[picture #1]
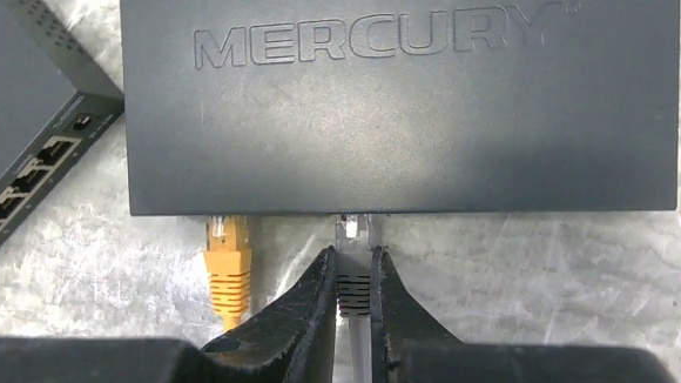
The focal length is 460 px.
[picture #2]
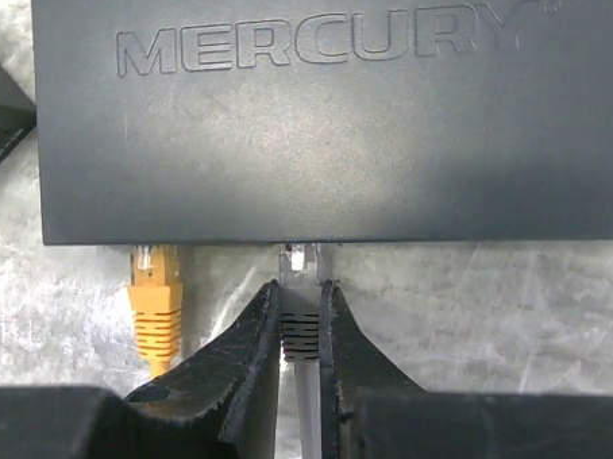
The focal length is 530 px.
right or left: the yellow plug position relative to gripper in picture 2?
Left
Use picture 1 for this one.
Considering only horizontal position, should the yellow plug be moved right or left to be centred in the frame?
Right
